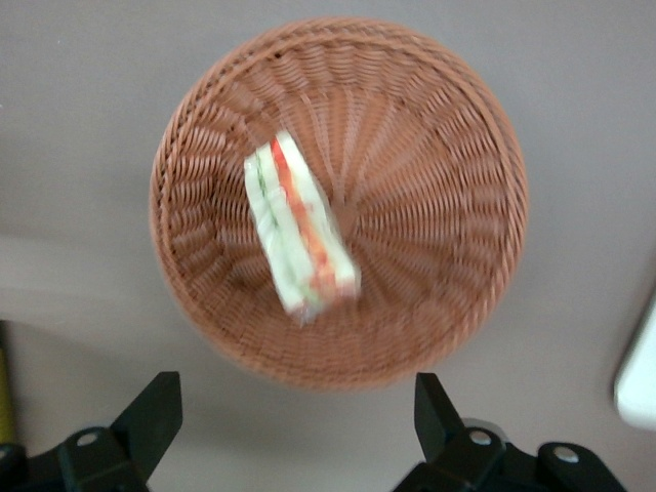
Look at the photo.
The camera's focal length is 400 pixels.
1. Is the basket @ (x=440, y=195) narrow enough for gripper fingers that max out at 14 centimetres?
No.
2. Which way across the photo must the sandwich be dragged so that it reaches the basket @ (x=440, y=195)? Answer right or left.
right
